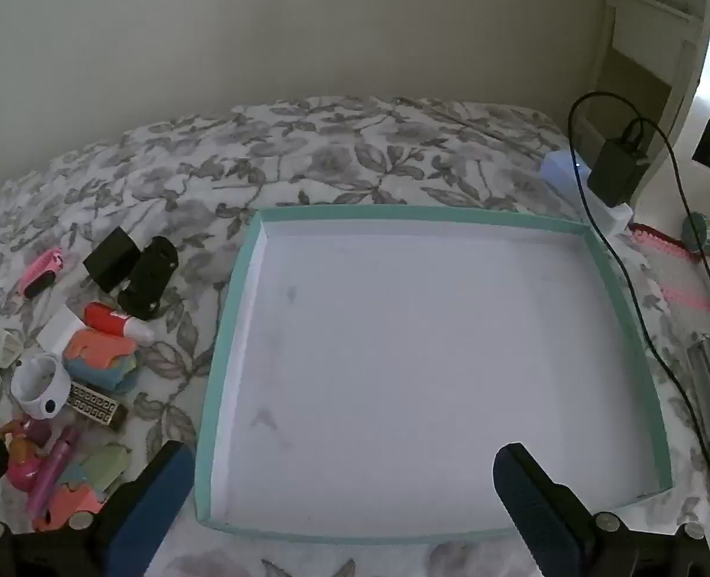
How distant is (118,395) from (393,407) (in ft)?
0.659

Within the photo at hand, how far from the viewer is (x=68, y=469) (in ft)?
0.543

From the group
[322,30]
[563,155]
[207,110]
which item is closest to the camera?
[563,155]

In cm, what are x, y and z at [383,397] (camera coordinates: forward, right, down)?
(21.6, 1.8, 6.7)

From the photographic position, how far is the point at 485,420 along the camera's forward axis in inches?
8.08

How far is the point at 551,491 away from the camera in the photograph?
0.068 metres

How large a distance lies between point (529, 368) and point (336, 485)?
151 mm

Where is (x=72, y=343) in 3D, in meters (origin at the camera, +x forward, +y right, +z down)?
(0.224, -0.227, 0.036)

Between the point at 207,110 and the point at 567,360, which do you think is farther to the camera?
the point at 207,110

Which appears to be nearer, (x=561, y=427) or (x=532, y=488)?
(x=532, y=488)

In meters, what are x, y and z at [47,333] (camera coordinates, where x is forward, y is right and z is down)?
(0.223, -0.261, 0.028)

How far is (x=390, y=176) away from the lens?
360 millimetres

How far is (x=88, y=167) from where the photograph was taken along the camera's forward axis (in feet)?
1.454

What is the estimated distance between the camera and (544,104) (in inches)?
20.43

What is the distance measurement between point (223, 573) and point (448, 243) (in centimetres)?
29.3

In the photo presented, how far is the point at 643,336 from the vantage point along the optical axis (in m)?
0.242

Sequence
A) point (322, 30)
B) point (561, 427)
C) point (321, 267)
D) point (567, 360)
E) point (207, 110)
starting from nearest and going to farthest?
point (561, 427) → point (567, 360) → point (321, 267) → point (322, 30) → point (207, 110)

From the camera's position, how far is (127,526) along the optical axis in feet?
0.178

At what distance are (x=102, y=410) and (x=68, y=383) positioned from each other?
0.135 ft

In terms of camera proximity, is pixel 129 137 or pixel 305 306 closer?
pixel 305 306

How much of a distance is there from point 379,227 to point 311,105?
0.971 feet

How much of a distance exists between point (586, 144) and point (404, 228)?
1.521ft

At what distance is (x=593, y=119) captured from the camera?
48.4cm
